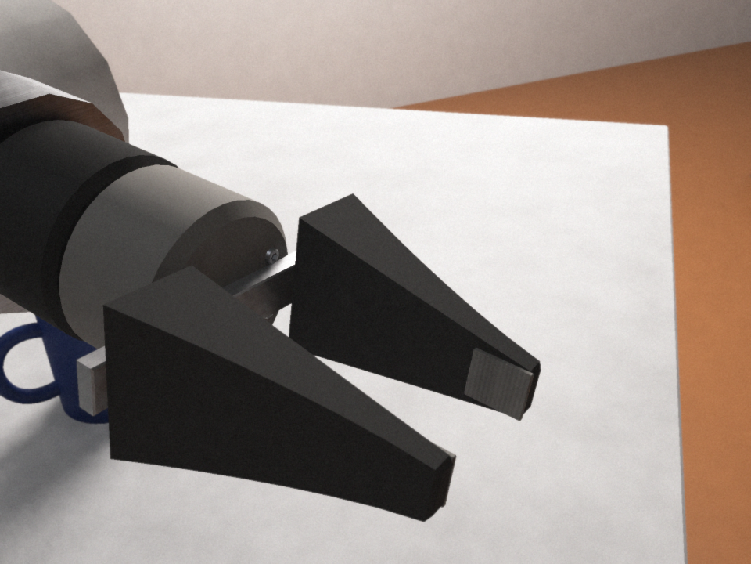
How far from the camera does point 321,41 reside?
10.374ft

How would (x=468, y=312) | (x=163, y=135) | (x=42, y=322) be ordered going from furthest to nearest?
(x=163, y=135)
(x=42, y=322)
(x=468, y=312)

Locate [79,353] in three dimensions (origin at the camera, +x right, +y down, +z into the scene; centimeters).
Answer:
(-18.3, 4.4, 49.5)

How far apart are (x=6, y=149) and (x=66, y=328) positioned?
57mm

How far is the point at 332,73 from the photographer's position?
324.1cm

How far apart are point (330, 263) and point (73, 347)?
0.315m

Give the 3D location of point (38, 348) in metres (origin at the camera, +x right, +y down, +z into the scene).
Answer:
(-0.253, 0.050, 0.601)

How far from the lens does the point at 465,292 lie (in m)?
0.648

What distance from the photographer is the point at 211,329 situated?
0.185 metres

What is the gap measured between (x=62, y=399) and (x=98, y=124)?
306mm

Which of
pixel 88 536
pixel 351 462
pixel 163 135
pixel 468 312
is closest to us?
pixel 351 462

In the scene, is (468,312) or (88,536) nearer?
(468,312)

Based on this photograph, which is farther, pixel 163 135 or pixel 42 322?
pixel 163 135

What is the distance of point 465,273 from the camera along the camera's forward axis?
0.674 m

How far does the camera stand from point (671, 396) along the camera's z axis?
1.725ft

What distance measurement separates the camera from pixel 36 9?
0.990 feet

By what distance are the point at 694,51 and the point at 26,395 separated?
162.56 inches

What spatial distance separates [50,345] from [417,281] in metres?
0.350

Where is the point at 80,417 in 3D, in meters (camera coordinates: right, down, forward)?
(-0.193, 0.088, 0.523)

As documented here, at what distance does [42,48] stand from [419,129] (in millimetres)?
715

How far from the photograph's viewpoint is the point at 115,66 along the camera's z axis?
113.22 inches

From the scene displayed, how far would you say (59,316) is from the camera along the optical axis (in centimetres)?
23.5

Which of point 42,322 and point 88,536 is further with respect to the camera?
point 42,322
